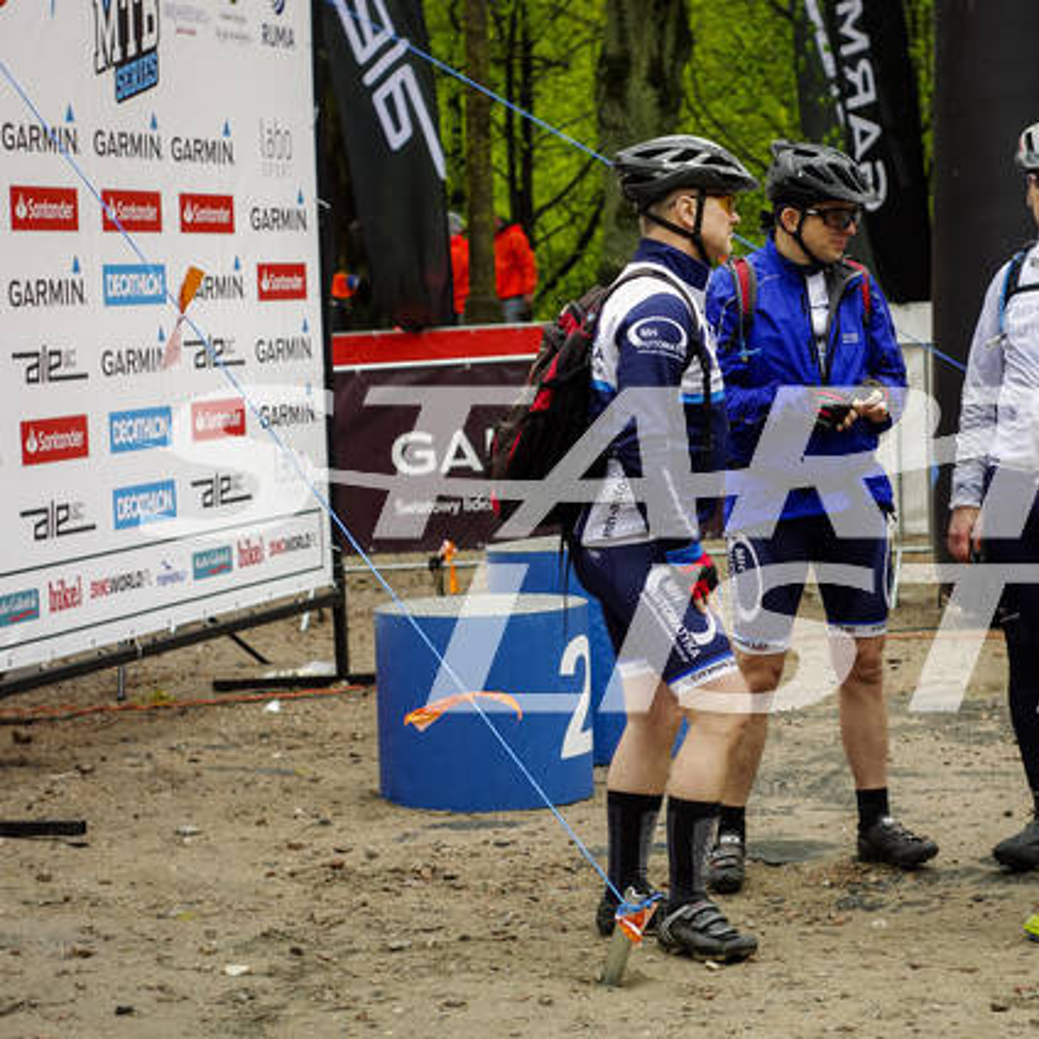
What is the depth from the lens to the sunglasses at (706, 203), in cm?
712.0
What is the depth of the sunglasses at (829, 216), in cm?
790.0
